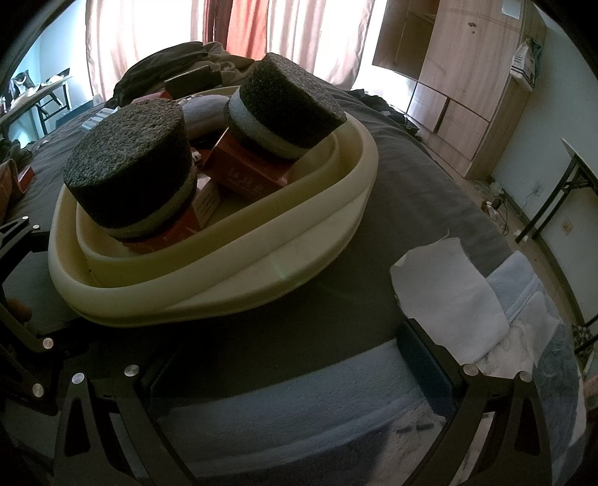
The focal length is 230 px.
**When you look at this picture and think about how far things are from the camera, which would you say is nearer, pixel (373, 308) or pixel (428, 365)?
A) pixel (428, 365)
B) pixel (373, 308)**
A

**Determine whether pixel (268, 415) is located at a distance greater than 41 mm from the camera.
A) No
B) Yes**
B

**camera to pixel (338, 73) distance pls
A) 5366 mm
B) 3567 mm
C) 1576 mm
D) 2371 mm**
C

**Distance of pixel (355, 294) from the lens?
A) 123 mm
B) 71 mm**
A

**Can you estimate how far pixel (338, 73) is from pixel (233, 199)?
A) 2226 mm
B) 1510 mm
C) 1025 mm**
A

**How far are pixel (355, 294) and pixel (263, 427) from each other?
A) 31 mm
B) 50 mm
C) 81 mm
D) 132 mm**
C

